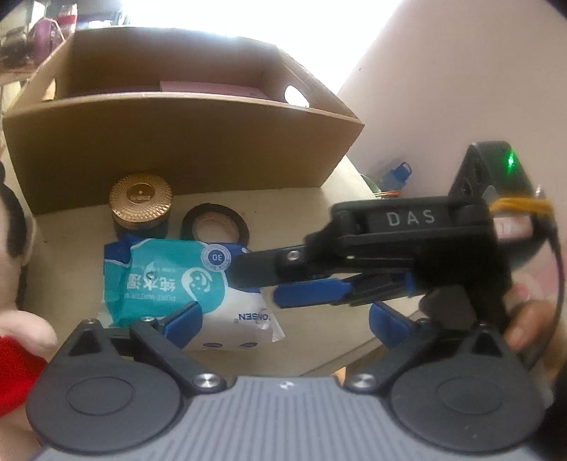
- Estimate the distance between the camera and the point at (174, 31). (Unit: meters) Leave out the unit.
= 0.296
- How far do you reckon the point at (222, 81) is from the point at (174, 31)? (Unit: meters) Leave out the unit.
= 0.137
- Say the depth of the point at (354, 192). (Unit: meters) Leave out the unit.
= 0.396
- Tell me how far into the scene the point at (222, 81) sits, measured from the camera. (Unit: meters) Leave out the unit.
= 0.412
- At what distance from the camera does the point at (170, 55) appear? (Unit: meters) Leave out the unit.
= 0.328
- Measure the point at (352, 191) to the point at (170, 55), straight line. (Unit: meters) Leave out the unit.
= 0.377
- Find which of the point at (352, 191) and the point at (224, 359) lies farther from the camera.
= point at (352, 191)
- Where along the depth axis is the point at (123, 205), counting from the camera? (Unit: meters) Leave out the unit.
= 0.189
